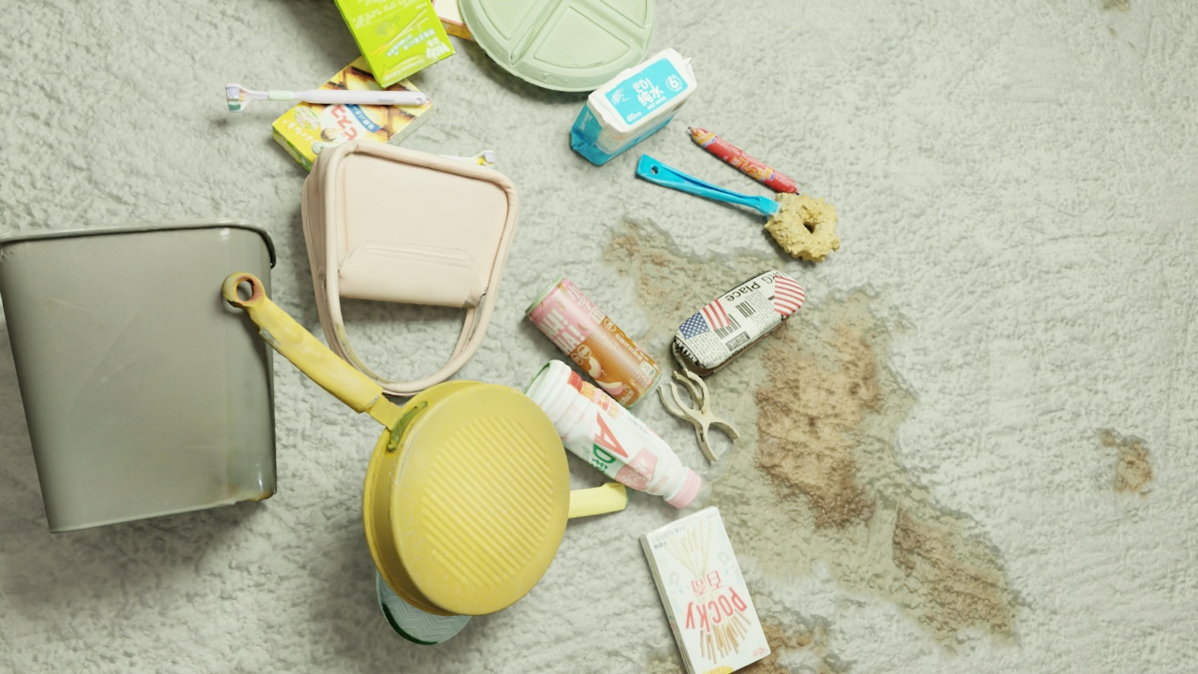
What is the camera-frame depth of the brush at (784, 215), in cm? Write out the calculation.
Opposite edges: (636, 172), (836, 226)
Real span across the line of sight ~ 23.8 cm
Span in the image = sqrt((836 - 636)**2 + (226 - 172)**2) = 207 px
Focal length ~ 860 px
Distance = focal length * real span / span in the image = 860 * 23.8 / 207 = 98.9 cm
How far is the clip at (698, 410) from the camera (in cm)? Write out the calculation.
Opposite edges: (676, 370), (735, 441)
Real span across the line of sight ~ 9.8 cm
Span in the image = sqrt((735 - 676)**2 + (441 - 370)**2) = 92 px
Distance = focal length * real span / span in the image = 860 * 9.8 / 92 = 91.6 cm
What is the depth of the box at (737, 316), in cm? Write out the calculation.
Opposite edges: (678, 361), (793, 278)
Real span across the line of sight ~ 15.3 cm
Span in the image = sqrt((793 - 678)**2 + (361 - 278)**2) = 142 px
Distance = focal length * real span / span in the image = 860 * 15.3 / 142 = 92.7 cm
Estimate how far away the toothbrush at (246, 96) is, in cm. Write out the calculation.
Opposite edges: (226, 97), (428, 98)
Real span across the line of sight ~ 19.8 cm
Span in the image = sqrt((428 - 226)**2 + (98 - 97)**2) = 202 px
Distance = focal length * real span / span in the image = 860 * 19.8 / 202 = 84.3 cm
